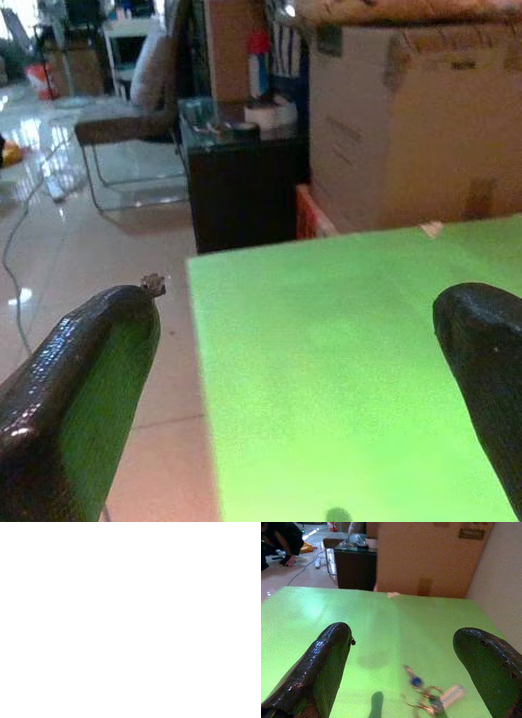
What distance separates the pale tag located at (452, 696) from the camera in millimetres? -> I'd say 254 mm.
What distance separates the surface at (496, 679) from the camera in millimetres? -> I'd say 69 mm.
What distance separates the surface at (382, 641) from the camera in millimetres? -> I'd say 350 mm.
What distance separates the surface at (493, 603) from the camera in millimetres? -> I'd say 456 mm.
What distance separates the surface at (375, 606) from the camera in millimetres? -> I'd say 465 mm.
